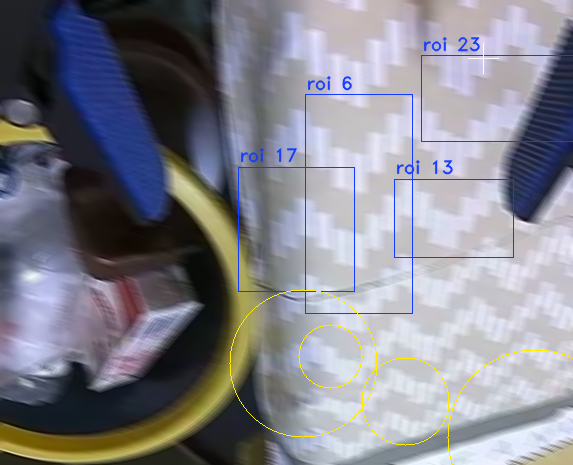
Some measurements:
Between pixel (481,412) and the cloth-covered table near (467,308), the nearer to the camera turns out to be the cloth-covered table near (467,308).
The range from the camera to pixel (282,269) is 21.2 centimeters.
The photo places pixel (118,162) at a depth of 9.8 centimeters.
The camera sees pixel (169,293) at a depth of 26.5 centimeters.
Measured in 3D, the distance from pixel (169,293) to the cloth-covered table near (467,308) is 15.5 centimeters.
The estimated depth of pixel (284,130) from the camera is 18.0 centimeters.
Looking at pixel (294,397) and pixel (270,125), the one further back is pixel (294,397).
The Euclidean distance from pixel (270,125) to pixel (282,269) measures 6.3 centimeters.
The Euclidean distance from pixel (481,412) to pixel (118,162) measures 27.1 centimeters.
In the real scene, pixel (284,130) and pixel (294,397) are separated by 14.3 centimeters, point to point.
